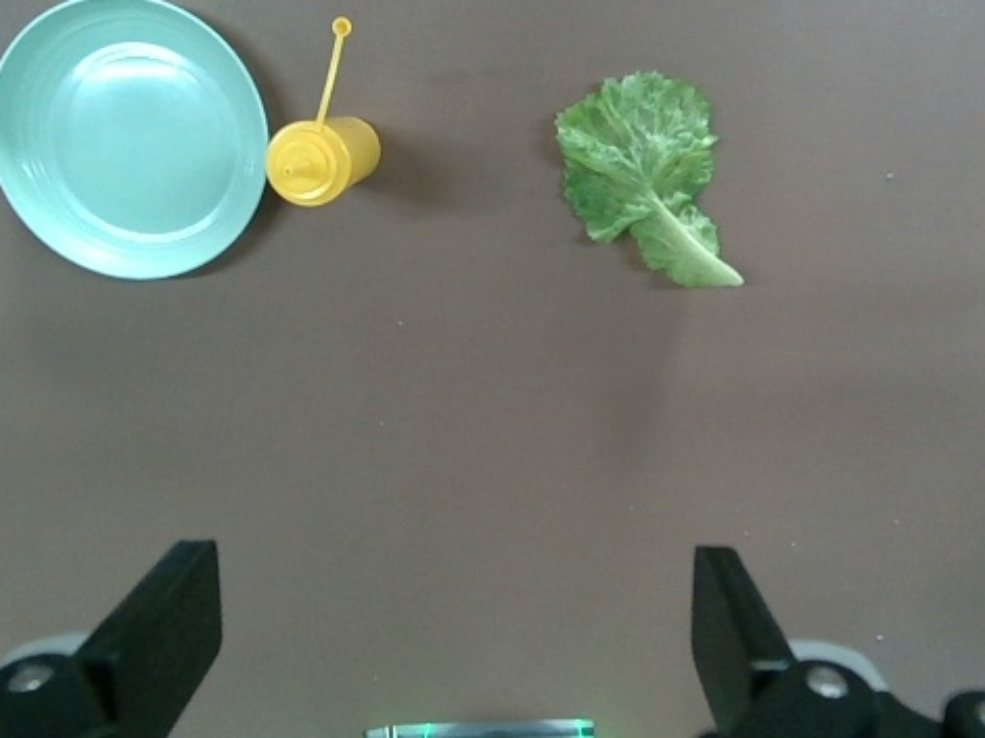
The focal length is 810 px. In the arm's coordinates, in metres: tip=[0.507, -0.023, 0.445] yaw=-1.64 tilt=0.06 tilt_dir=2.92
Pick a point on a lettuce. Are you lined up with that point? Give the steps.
Lettuce: pixel (634, 141)
Going straight down, the gripper lands at: (502, 245)
Error right in the picture ~ 0.096 m
Error up in the picture ~ 0.076 m
Picture right, in the arm's axes = (cos(yaw), sin(yaw)) = (cos(-1.64), sin(-1.64)) = (-0.069, -0.998)
Picture up, in the arm's axes = (-sin(yaw), cos(yaw)) = (0.998, -0.069)
Move = error right * picture right + error up * picture up = 0.096 * (-0.069, -0.998) + 0.076 * (0.998, -0.069) = (0.069, -0.101) m
Target = tip + move = (0.507, -0.023) + (0.069, -0.101) = (0.576, -0.124) m
Length of the move = sqrt(0.069**2 + (-0.101)**2) = 0.122 m
Lined up (within 0.02 m)? 0.122 >= 0.02, so no
